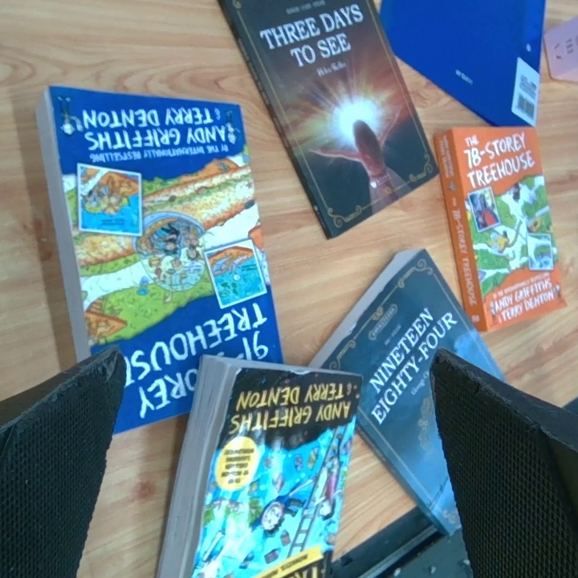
If the orange book at (494, 183) got shoved away from the blue book at (144, 153), would it move to the right from the camera's view?
Yes.
Panning which way, left or right, would bring the blue book at (144, 153) through the centre of the view before it exits?
Left.
If someone denied that the blue book at (144, 153) is farther from the camera than the orange book at (494, 183), would they be right or wrong?
Right.
